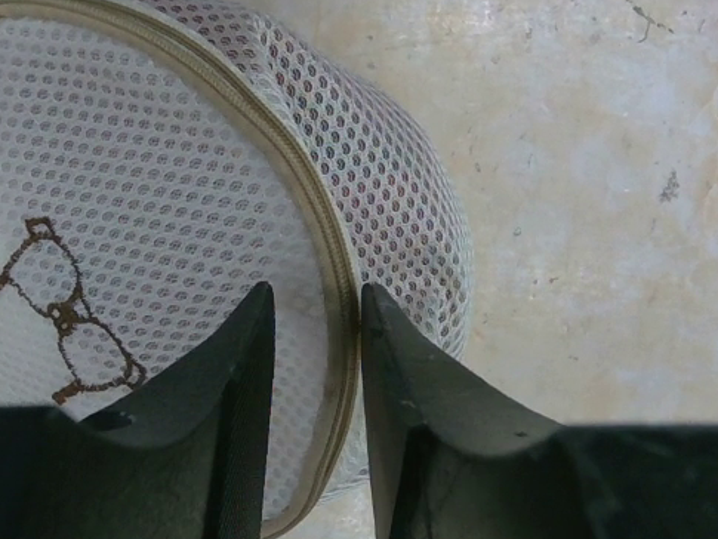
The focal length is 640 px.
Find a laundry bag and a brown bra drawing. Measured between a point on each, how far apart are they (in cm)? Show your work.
Laundry bag: at (135, 159), depth ≈ 15.6 cm
Brown bra drawing: at (88, 342), depth ≈ 17.5 cm
Gap across the image ≈ 5.2 cm
Depth gap = 17.5 − 15.6 = 1.9 cm
Distance = √(gap across the image² + depth gap²) = √(5.2² + 1.9²) = 5.5 cm
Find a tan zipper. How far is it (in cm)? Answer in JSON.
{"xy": [105, 17], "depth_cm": 14.9}
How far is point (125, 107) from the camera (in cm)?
15.3
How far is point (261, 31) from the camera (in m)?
0.181
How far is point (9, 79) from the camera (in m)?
0.160
